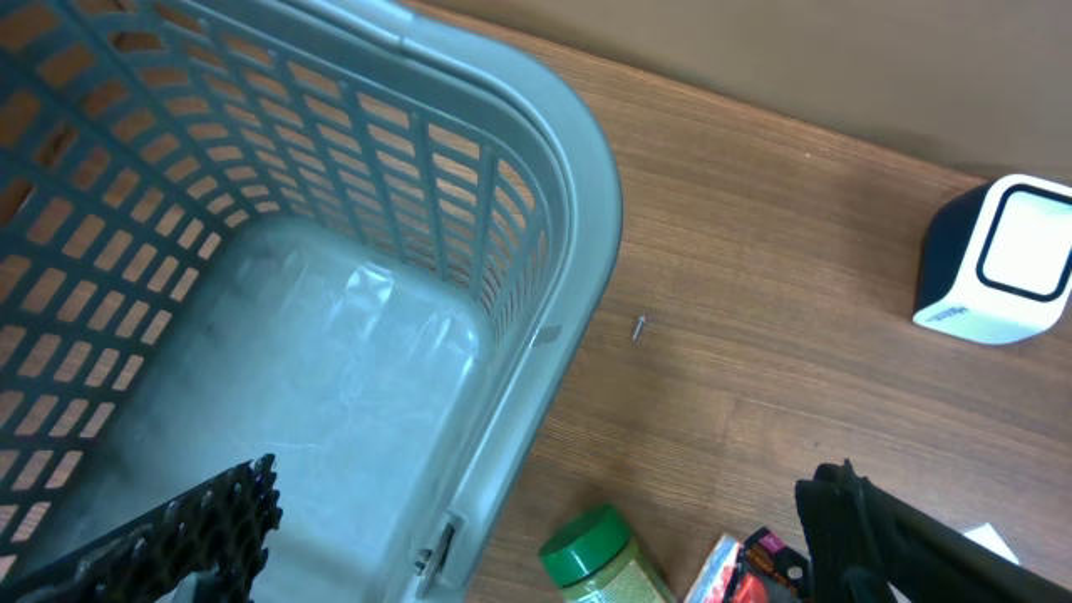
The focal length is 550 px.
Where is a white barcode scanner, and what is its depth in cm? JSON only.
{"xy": [995, 262], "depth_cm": 42.7}
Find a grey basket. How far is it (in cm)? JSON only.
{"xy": [206, 118], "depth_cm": 32.0}
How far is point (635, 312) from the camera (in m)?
0.471
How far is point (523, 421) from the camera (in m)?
0.168
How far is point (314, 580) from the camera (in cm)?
38.1
